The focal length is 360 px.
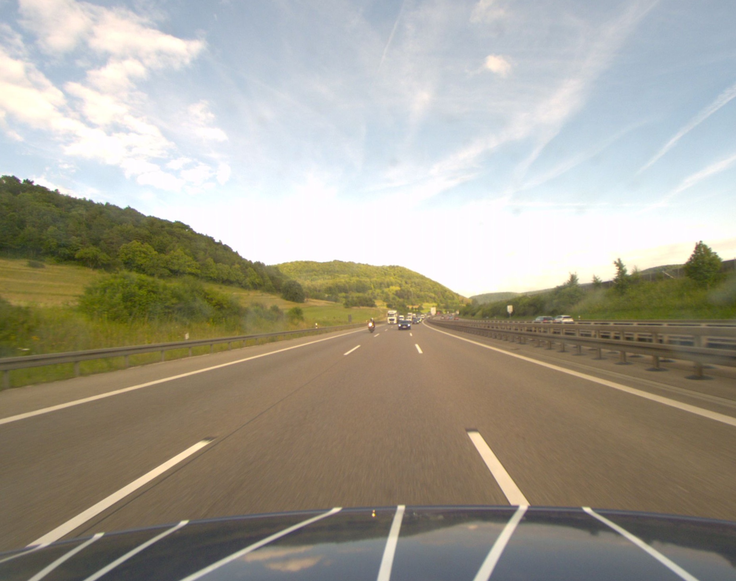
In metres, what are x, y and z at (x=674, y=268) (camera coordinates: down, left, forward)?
(-3.31, -45.10, 49.47)

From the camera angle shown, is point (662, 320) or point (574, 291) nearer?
point (662, 320)

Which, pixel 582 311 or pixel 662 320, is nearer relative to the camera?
pixel 662 320

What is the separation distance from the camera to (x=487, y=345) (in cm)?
2020

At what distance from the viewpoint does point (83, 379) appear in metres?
11.8

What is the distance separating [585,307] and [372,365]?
199 feet

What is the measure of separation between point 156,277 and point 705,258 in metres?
55.3

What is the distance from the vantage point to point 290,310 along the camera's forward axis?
2301 inches

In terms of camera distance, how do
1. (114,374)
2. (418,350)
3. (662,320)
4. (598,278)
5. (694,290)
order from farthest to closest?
(598,278), (694,290), (662,320), (418,350), (114,374)

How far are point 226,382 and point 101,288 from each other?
1765 cm

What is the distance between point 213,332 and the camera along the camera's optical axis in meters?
29.1

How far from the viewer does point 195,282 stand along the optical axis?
34.1 meters

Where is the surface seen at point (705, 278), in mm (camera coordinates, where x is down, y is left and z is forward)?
(-1503, -40400, 39845)

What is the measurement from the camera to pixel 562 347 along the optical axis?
13707 mm

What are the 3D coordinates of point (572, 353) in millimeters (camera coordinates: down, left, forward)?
(2522, -8135, 13437)

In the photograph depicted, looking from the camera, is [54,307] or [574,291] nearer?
[54,307]

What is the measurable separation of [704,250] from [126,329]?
187 ft

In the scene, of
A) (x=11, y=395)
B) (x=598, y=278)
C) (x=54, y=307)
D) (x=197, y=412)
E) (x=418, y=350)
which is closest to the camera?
(x=197, y=412)

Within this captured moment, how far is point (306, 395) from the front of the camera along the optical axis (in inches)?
320

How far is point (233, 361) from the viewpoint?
52.3ft

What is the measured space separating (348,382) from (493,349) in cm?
1038

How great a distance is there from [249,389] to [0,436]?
13.8ft

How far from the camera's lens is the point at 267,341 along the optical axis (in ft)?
94.8
